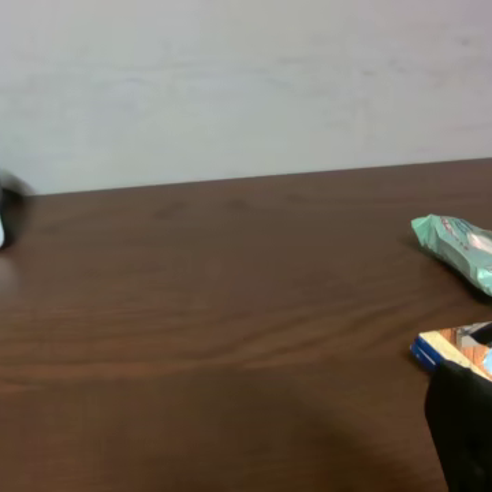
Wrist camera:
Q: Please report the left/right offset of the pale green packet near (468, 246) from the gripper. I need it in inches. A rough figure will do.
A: Right by 9 in.
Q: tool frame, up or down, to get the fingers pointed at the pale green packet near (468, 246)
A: Down.
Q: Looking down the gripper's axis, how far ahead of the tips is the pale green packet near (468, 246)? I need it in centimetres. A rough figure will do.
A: 29 cm.
